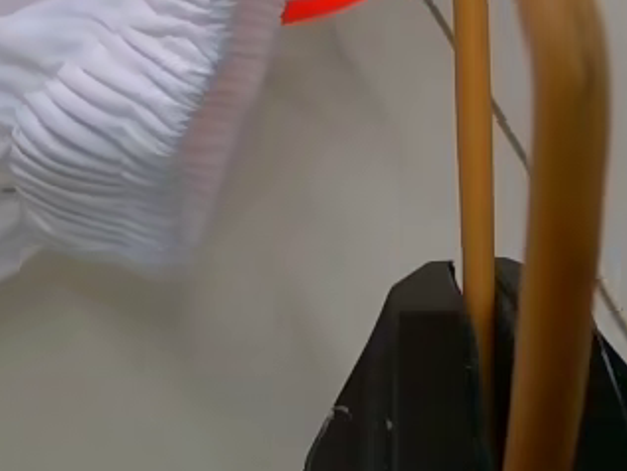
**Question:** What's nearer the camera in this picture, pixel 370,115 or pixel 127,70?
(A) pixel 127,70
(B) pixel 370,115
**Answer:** A

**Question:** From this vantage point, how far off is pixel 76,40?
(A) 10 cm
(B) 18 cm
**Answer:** A

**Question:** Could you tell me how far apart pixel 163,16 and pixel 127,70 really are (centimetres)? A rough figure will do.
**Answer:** 1 cm.

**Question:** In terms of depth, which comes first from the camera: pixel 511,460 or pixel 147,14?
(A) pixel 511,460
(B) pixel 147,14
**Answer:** A

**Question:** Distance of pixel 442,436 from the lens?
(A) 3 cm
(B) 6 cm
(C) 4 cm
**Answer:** B

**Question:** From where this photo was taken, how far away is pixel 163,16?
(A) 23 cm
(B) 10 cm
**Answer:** B

